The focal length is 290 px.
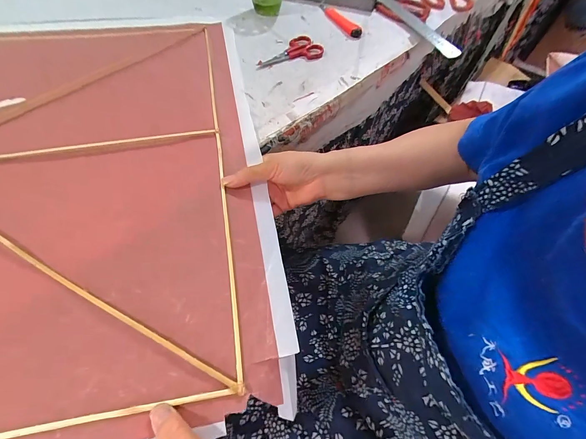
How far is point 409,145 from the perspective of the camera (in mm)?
377

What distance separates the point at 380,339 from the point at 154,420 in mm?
267

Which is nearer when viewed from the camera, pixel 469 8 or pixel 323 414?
pixel 323 414

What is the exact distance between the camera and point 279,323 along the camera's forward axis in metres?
0.269

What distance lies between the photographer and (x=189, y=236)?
1.023ft

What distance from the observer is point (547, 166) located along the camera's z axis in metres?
0.226

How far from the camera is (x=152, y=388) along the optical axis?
0.775 ft

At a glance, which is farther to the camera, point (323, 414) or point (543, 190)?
point (323, 414)

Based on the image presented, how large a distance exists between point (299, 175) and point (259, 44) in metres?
0.336

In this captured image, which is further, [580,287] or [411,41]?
[411,41]

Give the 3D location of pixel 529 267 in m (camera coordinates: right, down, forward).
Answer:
(0.190, 0.039, 0.234)

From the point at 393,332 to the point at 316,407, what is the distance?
176mm

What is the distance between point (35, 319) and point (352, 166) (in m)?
0.346

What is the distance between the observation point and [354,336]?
0.441 m

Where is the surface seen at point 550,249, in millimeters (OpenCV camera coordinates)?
(197, 23, 224)

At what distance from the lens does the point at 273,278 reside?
0.963ft

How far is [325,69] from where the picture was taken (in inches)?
19.69

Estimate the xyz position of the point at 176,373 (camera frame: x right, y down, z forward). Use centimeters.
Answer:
(-9.7, 12.9, 24.4)

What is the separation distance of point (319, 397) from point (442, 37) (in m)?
0.783

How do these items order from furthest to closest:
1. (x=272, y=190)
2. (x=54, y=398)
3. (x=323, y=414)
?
(x=323, y=414), (x=272, y=190), (x=54, y=398)

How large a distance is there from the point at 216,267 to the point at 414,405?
0.884 feet

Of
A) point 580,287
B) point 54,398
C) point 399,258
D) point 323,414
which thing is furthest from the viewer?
point 399,258

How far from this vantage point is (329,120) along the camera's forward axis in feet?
1.562
